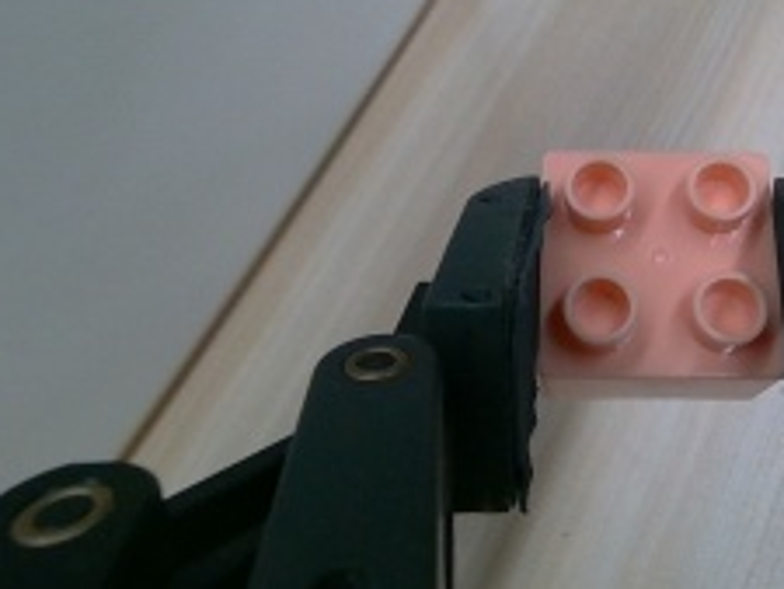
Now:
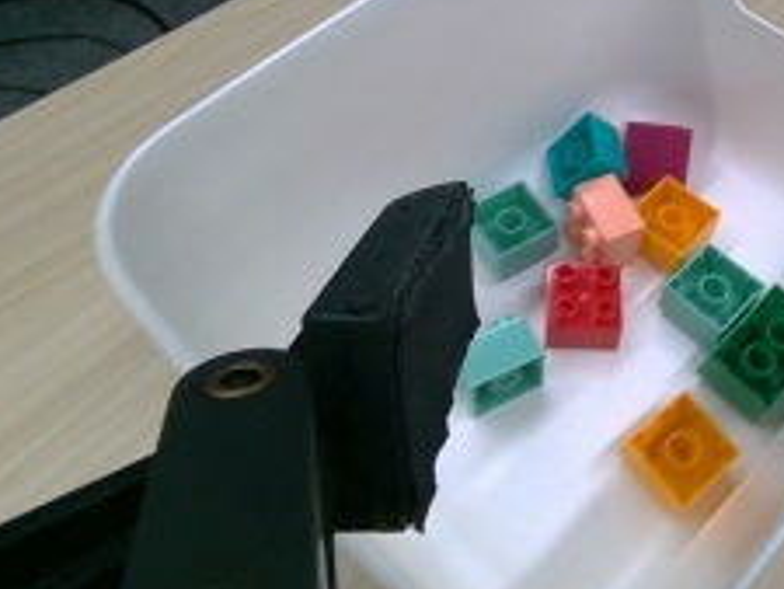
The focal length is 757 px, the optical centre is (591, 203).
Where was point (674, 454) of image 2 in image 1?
hidden
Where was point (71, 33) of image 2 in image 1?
out of view
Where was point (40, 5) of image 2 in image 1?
out of view
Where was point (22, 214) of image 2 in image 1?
out of view
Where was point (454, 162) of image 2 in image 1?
out of view
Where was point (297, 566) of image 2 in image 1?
on the gripper
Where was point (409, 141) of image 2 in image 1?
out of view
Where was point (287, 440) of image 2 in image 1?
on the gripper
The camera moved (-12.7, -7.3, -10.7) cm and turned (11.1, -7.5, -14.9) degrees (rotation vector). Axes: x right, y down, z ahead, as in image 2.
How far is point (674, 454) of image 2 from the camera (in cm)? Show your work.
Same point in image 1: hidden, so can't triangulate
Depth ≈ 28.6 cm
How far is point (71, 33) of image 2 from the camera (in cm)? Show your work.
Same point in image 1: out of view, so can't triangulate
Depth ≈ 126.7 cm
